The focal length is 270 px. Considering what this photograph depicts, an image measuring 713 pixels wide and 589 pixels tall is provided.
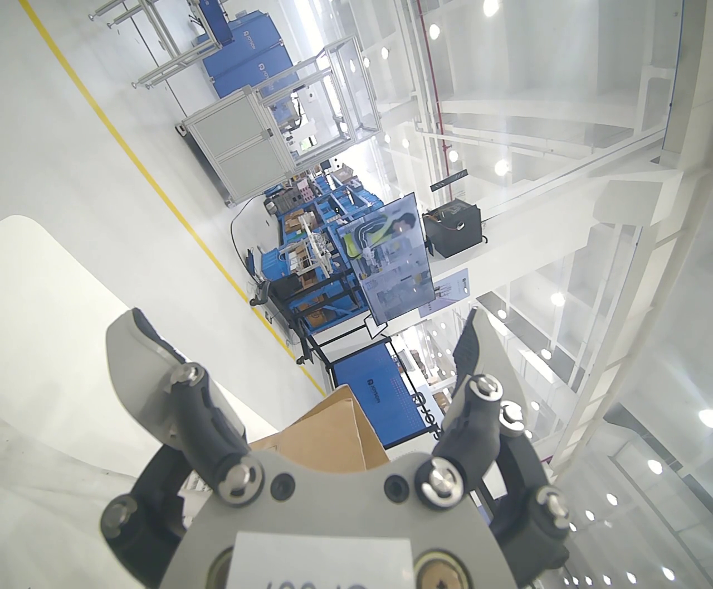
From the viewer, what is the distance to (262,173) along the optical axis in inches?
120.44

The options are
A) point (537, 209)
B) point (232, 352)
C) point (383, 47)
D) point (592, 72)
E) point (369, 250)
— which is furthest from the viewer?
point (383, 47)

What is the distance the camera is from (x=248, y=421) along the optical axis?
2.009ft

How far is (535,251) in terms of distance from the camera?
4.037 metres

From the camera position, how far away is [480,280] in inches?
159.04

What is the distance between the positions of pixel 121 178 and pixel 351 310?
2.890m

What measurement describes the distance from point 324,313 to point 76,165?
2980mm

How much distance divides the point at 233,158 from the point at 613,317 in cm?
823.0

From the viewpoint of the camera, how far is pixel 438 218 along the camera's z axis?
3.813m

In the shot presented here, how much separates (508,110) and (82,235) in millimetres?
10901

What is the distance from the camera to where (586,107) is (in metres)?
5.877

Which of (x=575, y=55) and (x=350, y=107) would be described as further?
(x=575, y=55)

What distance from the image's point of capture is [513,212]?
13.123ft

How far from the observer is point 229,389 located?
166.3cm

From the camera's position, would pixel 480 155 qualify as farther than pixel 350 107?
Yes

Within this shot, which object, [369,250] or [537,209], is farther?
[537,209]

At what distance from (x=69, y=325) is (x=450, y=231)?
4.022m

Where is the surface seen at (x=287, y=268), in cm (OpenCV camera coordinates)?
(-69.6, -41.2, 351.1)

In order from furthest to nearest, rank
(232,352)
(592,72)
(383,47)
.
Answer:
1. (383,47)
2. (592,72)
3. (232,352)

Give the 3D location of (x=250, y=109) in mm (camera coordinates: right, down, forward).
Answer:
(-932, -1956, 2674)

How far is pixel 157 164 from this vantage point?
6.480 ft

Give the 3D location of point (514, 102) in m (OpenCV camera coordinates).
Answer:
(5.234, -5.909, 7.578)

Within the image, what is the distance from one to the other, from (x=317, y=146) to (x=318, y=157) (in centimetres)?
28.8
